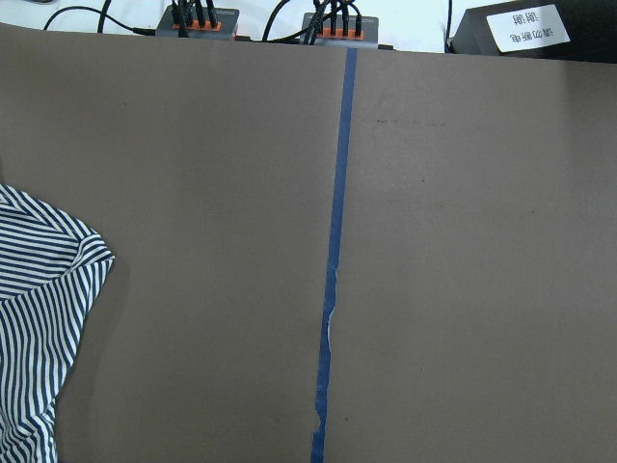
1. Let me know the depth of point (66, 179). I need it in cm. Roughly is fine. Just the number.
42
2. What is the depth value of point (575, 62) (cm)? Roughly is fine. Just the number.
44
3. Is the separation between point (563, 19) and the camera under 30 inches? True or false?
true
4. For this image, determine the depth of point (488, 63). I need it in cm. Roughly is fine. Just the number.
44
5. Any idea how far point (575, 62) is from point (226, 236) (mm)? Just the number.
378
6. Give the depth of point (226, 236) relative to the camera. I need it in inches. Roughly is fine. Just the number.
16
